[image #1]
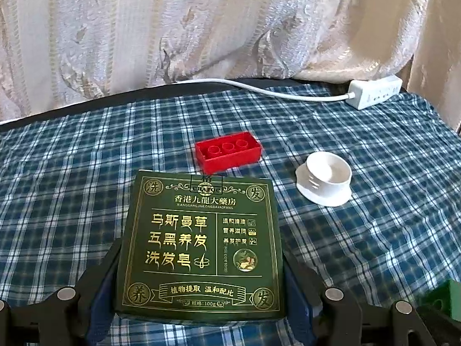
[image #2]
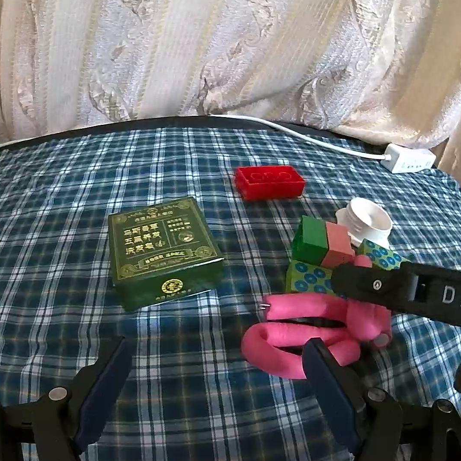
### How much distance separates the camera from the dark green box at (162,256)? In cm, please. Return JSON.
{"estimate_cm": 15.3}

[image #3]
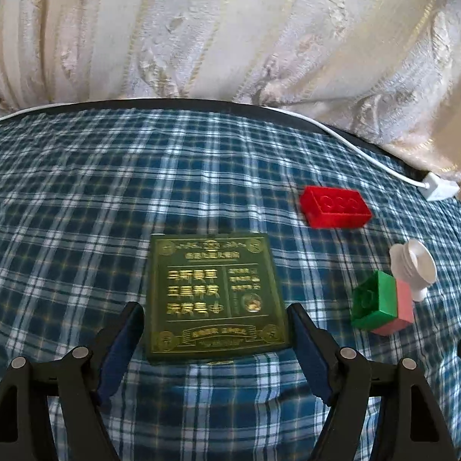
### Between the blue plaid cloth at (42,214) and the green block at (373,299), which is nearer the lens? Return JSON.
{"estimate": "green block"}

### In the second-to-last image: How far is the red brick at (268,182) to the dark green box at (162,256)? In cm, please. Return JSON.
{"estimate_cm": 13.5}

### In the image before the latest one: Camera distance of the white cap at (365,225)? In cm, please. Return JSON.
{"estimate_cm": 21.3}

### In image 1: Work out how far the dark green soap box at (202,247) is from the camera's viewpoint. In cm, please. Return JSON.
{"estimate_cm": 9.8}

